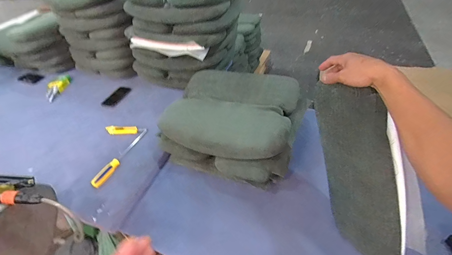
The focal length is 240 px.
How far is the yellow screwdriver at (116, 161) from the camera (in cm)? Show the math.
Opposite edges: (147, 129), (93, 186)
Actual size parallel to the image plane ≈ 30.0 cm
Apparent size = √((147 − 93)² + (186 − 129)²) = 79 px
Depth = focal length × actual size ÷ apparent size = 240 × 30.0 ÷ 79 = 91.1 cm
